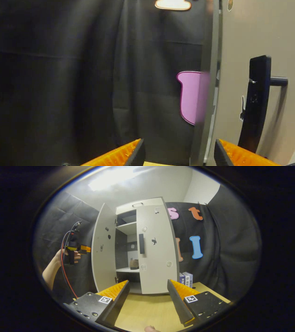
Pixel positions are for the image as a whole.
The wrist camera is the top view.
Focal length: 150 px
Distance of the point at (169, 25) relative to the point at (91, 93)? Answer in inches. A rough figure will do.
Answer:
19 in.
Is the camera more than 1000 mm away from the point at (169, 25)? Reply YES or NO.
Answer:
NO.
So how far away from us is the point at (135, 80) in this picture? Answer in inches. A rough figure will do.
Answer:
28 in.
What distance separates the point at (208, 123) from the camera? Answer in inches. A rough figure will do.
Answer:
12 in.
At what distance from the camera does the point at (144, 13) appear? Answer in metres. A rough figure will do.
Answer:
0.67 m.
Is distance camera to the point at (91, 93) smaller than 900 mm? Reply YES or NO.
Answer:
YES.
